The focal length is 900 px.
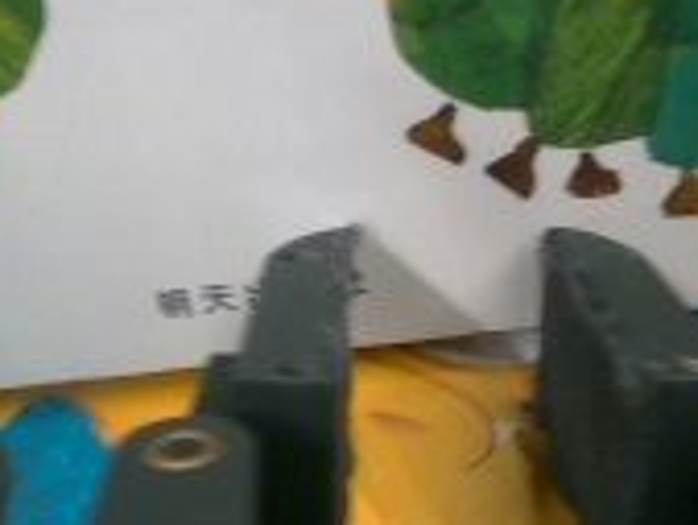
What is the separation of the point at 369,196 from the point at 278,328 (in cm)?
2.1

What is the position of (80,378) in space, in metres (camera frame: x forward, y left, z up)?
(0.113, 0.033, -0.014)

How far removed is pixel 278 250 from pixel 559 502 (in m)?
0.044

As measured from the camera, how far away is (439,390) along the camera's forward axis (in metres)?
0.114

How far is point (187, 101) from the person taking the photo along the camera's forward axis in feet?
0.290

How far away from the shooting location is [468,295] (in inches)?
3.75

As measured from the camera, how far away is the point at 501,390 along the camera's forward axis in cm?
11.2

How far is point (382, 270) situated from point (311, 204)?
1.0cm

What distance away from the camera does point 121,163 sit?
9.1cm

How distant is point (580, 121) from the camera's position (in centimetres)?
8.8

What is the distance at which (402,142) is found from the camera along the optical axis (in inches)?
3.53

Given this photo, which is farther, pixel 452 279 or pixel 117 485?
pixel 452 279

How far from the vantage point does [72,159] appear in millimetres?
91

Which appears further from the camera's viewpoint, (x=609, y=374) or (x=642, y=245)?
(x=642, y=245)

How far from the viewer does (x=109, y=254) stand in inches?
3.75

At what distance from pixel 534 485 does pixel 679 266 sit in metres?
0.031

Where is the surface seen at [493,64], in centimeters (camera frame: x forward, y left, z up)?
(8.6, -1.4, 1.9)

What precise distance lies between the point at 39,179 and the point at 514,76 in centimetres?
4.9

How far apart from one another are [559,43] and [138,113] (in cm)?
4.2

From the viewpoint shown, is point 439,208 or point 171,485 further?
point 439,208

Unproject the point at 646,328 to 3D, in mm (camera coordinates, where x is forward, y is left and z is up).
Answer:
(73, -24, -5)
